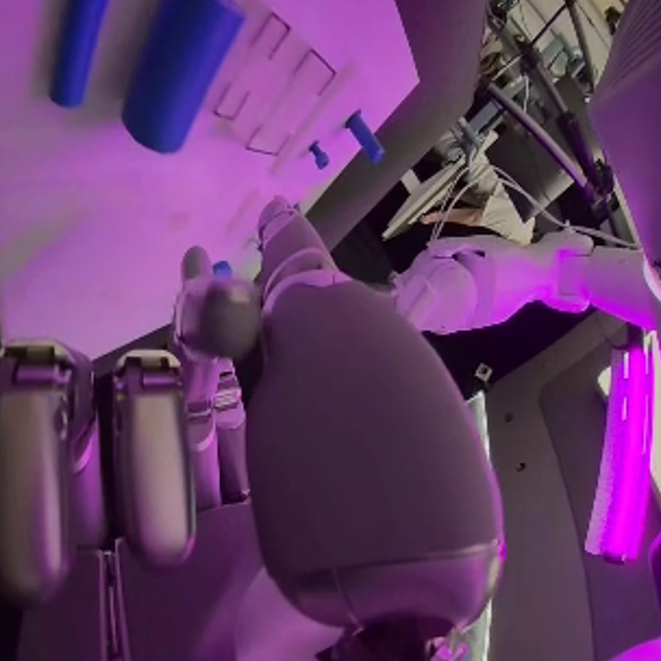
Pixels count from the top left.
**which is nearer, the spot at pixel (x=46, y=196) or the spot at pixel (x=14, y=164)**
the spot at pixel (x=14, y=164)

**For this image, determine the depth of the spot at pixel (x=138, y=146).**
12.3 cm

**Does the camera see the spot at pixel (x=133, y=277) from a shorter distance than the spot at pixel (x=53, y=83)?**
no

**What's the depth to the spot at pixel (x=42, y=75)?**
5.6 cm

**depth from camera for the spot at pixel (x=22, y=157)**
6.9 cm

